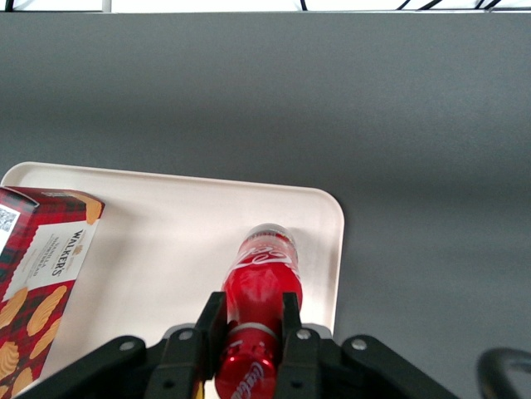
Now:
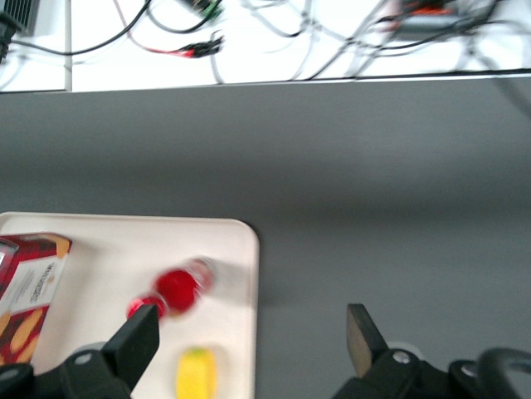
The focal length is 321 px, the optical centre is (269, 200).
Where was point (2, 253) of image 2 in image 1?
[16, 212]
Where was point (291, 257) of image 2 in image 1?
[387, 242]
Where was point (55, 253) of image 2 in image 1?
[84, 216]
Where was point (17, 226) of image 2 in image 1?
[37, 180]
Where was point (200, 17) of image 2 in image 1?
out of view
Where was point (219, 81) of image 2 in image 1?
[303, 7]
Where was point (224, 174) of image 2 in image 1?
[304, 128]
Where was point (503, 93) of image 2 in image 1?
out of view
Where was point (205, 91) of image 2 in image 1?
[283, 20]
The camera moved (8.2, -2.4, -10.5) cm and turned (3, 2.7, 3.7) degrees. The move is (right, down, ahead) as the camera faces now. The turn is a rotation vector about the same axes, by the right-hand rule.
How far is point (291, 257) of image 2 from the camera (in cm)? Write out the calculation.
Same point in image 1: (387, 242)
Lens distortion: small
With the camera's turn undone = (387, 242) rotated by (-3, -2.7, -3.7) degrees = (374, 251)
Disparity in x = 374 − 291 = 83 px
Pixels from centre = 374 − 269 = 105 px
Depth = (focal length × move right − pixels from centre × move ahead) ÷ disparity = (321 × 8.2 − 105 × (-10.5)) ÷ 83 = (2632.2 − (-1102.5)) ÷ 83 = 3734.7 ÷ 83 = 45.0 cm
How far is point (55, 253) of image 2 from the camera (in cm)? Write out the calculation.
Same point in image 1: (84, 216)
Lens distortion: small
With the camera's turn undone = (84, 216) rotated by (-3, -2.7, -3.7) degrees = (64, 246)
Disparity in x = 64 − 55 = 9 px, too small to triangulate
Depth ≈ 42.3 cm
